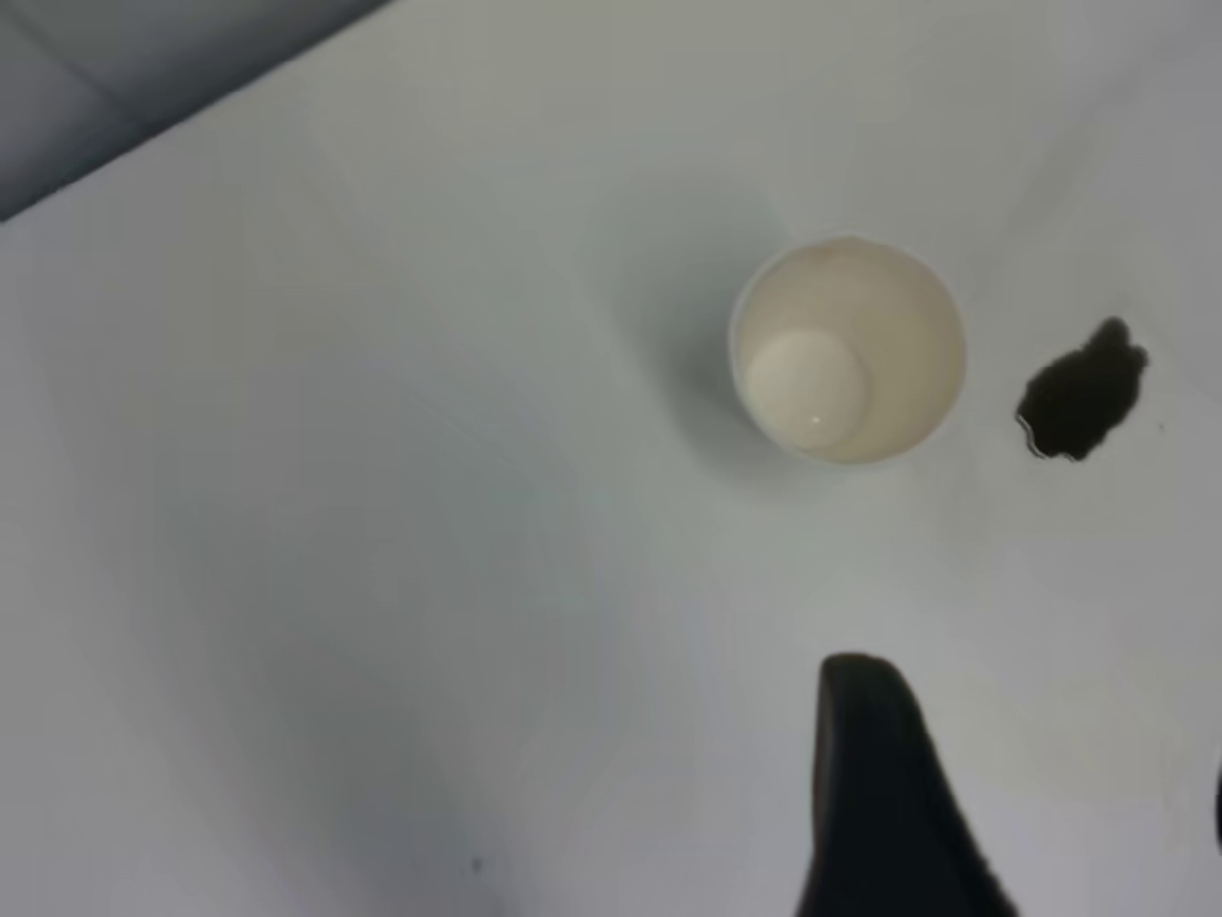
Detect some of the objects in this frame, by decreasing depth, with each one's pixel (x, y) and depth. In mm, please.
- dark liquid spill: [1077, 400], 549 mm
- white paper cup: [844, 350], 542 mm

